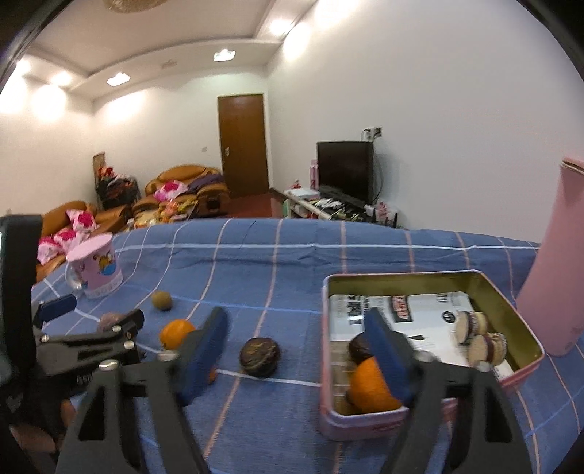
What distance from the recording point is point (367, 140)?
4.838 feet

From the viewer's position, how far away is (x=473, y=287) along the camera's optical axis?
0.216 metres

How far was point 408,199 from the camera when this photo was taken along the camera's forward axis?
4.198 feet

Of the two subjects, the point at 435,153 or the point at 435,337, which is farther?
the point at 435,153

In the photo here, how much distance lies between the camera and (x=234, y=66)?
3.156 meters

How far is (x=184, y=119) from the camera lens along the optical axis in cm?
327.6

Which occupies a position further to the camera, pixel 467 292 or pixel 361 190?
pixel 361 190

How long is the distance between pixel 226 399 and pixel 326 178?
1.990 meters

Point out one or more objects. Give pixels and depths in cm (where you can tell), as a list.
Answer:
- rectangular metal tin (522, 326)
- dark television (345, 169): 164.6 cm
- orange (368, 386): 12.3 cm

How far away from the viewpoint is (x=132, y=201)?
3107 millimetres

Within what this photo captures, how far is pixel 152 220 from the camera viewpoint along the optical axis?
1.727 metres

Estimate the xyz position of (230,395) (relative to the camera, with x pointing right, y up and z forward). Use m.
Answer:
(-0.053, -0.119, 0.153)

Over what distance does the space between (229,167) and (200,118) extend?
1.162 metres

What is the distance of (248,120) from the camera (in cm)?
373.6

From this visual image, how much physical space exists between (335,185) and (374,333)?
1877mm

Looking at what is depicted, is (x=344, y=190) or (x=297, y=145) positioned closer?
(x=344, y=190)

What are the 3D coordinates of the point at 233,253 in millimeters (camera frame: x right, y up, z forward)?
(-86, -4, 309)

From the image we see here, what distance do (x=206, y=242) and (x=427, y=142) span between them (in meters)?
1.285
